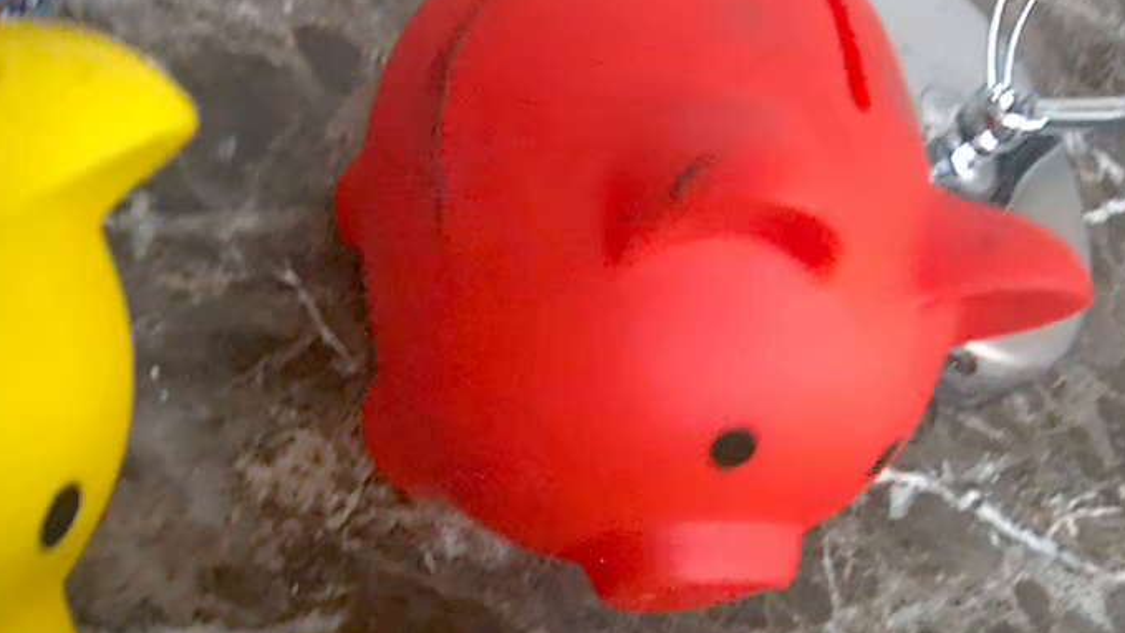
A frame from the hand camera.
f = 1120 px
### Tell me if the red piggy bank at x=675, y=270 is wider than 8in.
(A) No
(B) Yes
A

